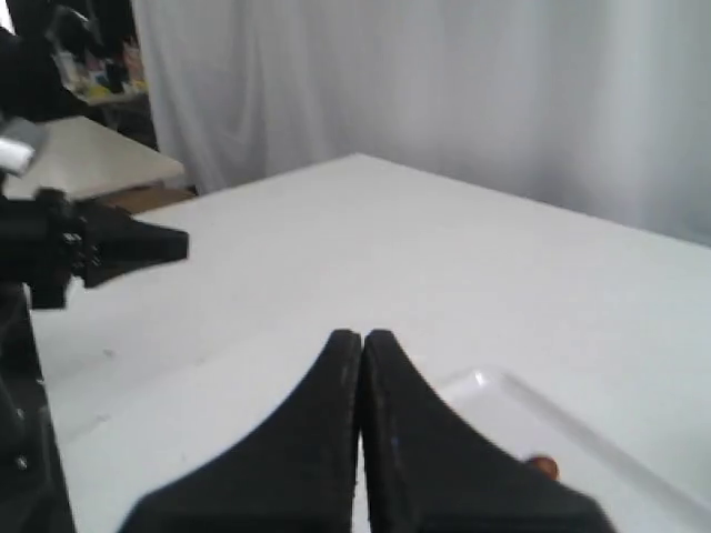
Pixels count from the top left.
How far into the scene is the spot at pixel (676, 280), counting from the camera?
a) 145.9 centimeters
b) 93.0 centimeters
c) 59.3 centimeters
c
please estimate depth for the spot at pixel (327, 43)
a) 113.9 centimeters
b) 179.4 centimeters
a
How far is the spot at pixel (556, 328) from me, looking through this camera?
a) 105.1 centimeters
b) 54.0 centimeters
b
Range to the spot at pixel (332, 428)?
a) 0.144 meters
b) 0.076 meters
b
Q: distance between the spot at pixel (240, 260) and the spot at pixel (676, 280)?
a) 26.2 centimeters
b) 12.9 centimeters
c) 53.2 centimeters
c
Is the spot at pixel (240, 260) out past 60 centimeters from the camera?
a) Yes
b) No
a
